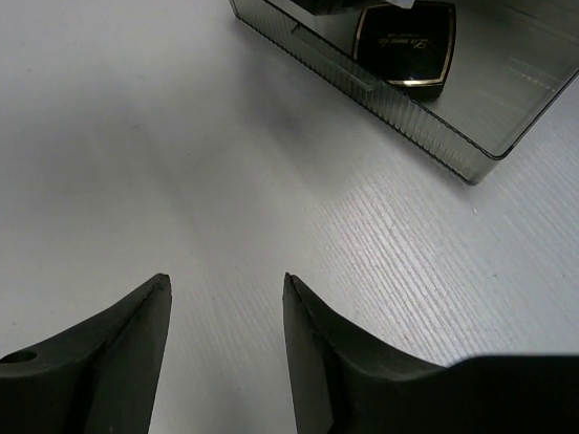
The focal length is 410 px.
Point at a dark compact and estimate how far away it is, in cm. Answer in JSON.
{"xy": [403, 46], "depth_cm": 27.9}
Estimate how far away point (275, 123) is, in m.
0.318
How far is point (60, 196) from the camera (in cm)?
35.3
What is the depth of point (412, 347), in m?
0.259
